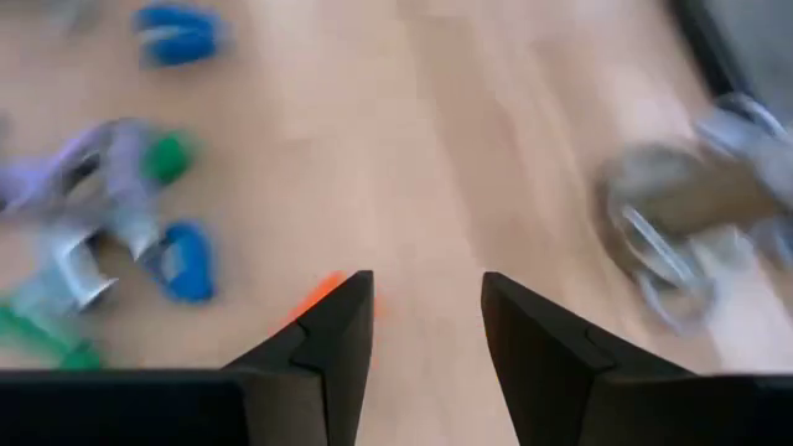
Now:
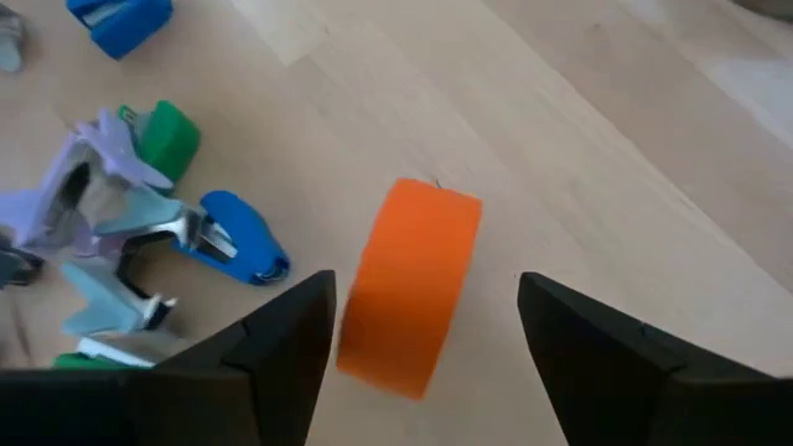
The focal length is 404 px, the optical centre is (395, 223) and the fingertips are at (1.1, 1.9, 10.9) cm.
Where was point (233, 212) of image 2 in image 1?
[187, 243]
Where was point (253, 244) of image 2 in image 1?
[192, 275]
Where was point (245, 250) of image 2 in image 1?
[184, 278]
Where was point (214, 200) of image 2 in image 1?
[179, 229]
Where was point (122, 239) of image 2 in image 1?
[94, 225]
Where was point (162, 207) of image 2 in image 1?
[134, 221]
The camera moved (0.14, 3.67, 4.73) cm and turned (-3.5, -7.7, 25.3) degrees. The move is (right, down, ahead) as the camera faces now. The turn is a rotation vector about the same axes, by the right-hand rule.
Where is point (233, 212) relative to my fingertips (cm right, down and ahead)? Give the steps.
Same point in image 1: (187, 243)
Lens distortion: small
Corrected for the turn = (187, 243) rotated by (3.5, 7.7, -25.3) degrees = (272, 289)
Shift in y = 289 - 212 = 77 px
Pixels from centre = 289 - 223 = 66 px
Depth = (focal length * move down - pixels from centre * move ahead) / shift = (404 * 3.67 - 66 * 4.73) / 77 = (1482.68 - 312.18) / 77 = 1170.5 / 77 = 15.2 cm
Right of the camera = (x - centre x) * depth / focal length = (233 - 395) * 15.2 / 404 = -6.1 cm
Down from the camera = (y - centre y) * depth / focal length = (212 - 223) * 15.2 / 404 = -0.4 cm
From the fingertips = (right, down, depth) - fingertips = (-6.1, -0.4, 15.2) - (1.1, 1.9, 10.9) = (-7.2, -2.3, 4.3) cm
Would the fingertips close on that exact spot? no
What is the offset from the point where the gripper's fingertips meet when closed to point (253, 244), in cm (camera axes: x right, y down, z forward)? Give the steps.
Same point in image 1: (192, 275)
Lens distortion: small
Corrected for the turn = (192, 275) rotated by (3.5, 7.7, -25.3) degrees = (289, 314)
Shift in y = 314 - 244 = 70 px
Pixels from centre = 314 - 223 = 91 px
Depth = (focal length * move down - pixels from centre * move ahead) / shift = (404 * 3.67 - 91 * 4.73) / 70 = (1482.68 - 430.43) / 70 = 1052.25 / 70 = 15.0 cm
Right of the camera = (x - centre x) * depth / focal length = (253 - 395) * 15.0 / 404 = -5.3 cm
Down from the camera = (y - centre y) * depth / focal length = (244 - 223) * 15.0 / 404 = 0.8 cm
From the fingertips = (right, down, depth) - fingertips = (-5.3, 0.8, 15.0) - (1.1, 1.9, 10.9) = (-6.4, -1.1, 4.1) cm
Would the fingertips close on that exact spot? no
